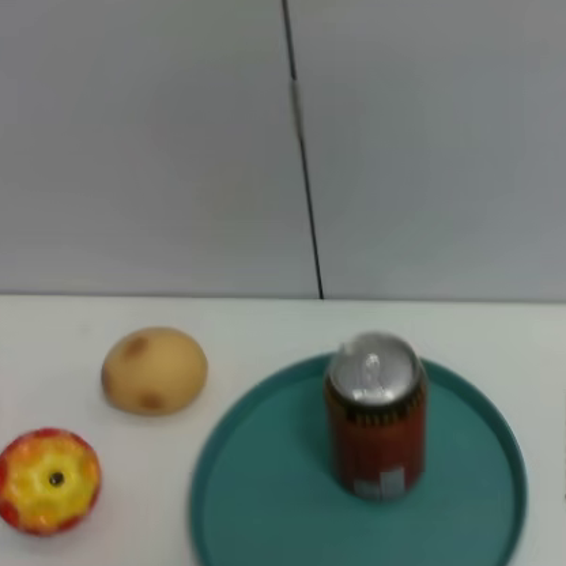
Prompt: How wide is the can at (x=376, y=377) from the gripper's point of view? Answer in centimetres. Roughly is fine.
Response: Best guess: 6 cm.

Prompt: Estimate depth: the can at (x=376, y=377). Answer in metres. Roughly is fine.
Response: Looks like 0.46 m.

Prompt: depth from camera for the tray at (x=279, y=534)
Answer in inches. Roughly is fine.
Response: Estimated at 20 in.

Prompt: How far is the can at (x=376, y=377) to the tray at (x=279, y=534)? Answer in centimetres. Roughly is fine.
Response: roughly 13 cm

